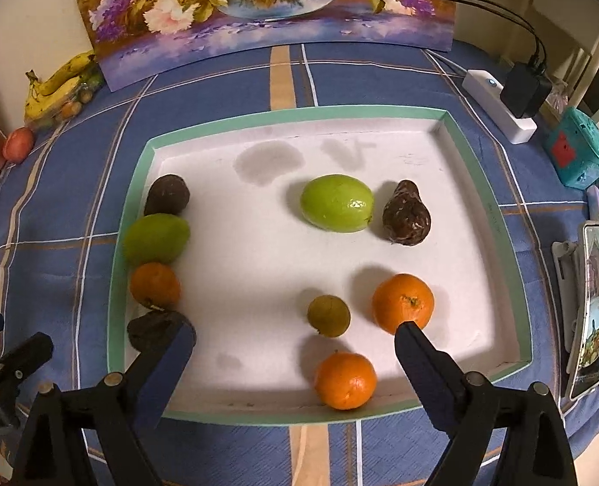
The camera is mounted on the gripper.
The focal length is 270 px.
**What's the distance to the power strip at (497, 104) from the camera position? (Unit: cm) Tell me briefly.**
Roughly 22.6 cm.

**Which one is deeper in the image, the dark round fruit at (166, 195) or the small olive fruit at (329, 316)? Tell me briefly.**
The dark round fruit, I'd say.

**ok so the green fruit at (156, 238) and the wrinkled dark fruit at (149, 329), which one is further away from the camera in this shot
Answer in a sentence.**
The green fruit is the farther one.

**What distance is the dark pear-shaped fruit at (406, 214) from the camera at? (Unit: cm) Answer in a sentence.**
It's roughly 16.2 cm from the lens.

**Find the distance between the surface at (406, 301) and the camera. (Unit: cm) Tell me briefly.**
Close to 13.9 cm.

